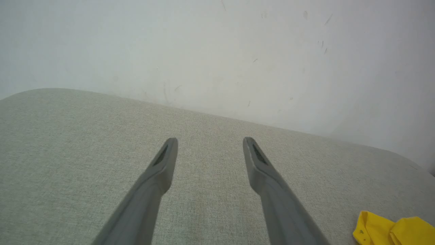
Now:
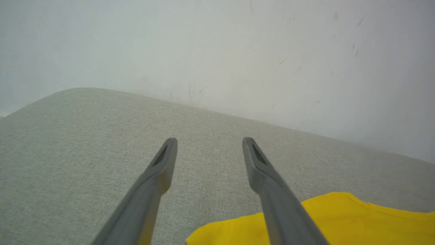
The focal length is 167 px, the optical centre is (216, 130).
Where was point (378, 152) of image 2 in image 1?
[347, 145]
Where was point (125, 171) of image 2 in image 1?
[86, 178]
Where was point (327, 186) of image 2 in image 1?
[298, 180]
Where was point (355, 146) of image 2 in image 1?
[326, 140]
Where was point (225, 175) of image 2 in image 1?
[196, 175]
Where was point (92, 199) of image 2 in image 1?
[48, 210]
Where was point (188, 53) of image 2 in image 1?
[160, 51]
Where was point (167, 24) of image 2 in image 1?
[136, 20]
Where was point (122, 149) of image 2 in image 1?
[84, 154]
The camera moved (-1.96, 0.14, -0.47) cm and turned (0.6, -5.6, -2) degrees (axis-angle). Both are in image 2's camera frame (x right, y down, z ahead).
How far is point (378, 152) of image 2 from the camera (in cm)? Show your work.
In image 1: (347, 145)
Lens distortion: too large to triangulate
Depth ≈ 39.4 cm
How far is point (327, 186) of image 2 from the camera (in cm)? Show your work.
In image 1: (298, 180)
Lens distortion: small
Without the rotation = (298, 180) rotated by (-0.6, 5.6, 2) degrees = (318, 188)
Disparity in x = 318 − 327 = -9 px, too small to triangulate
Depth ≈ 25.2 cm
